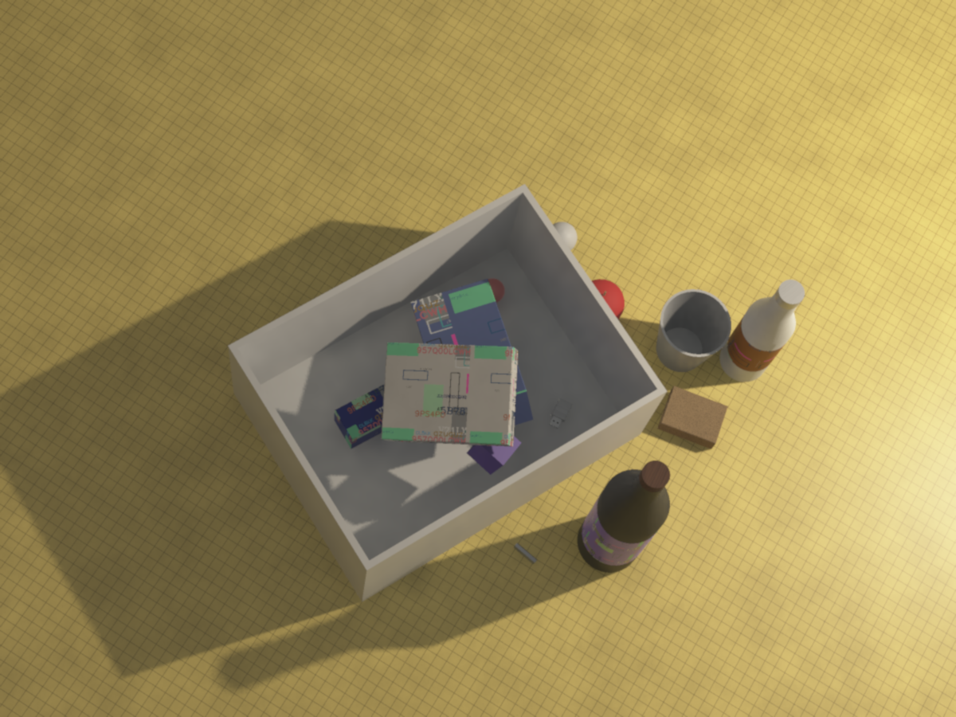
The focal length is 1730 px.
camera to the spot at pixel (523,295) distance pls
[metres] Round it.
Around 2.2 m.
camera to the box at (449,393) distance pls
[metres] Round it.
Around 1.9 m.
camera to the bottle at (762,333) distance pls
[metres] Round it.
Around 2.0 m.
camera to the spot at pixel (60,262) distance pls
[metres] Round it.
Around 2.1 m.
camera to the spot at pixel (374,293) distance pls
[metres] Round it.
Around 2.0 m.
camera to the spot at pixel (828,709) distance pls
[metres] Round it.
Around 2.0 m.
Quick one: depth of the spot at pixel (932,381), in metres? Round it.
Around 2.2 m.
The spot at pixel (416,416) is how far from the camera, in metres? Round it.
Around 1.9 m.
